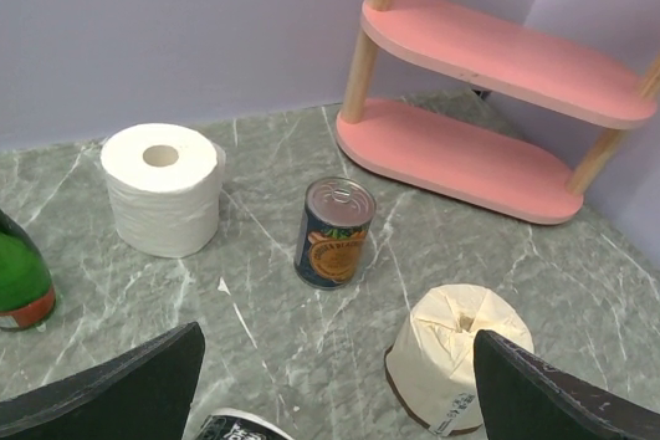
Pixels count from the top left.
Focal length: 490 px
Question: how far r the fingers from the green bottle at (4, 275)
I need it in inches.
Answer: That's about 15.0 inches.

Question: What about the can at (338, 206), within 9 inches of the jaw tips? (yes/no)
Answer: no

